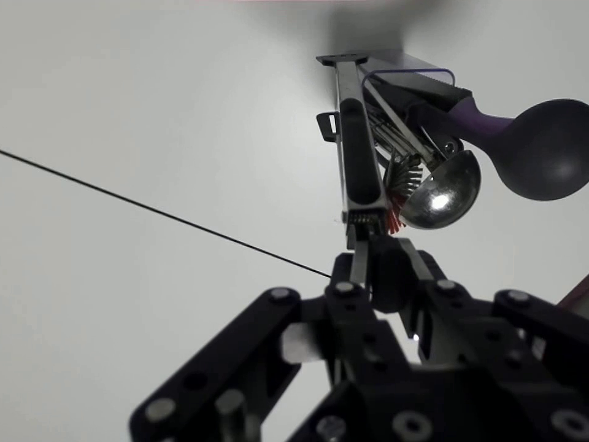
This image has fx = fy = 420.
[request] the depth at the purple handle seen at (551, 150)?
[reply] 35.7 cm.
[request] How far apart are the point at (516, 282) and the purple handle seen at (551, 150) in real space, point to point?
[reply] 56.7 cm.
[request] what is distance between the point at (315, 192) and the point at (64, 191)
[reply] 39.0 cm.
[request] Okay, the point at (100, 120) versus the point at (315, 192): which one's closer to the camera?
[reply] The point at (100, 120).
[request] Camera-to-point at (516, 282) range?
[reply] 84.3 cm.
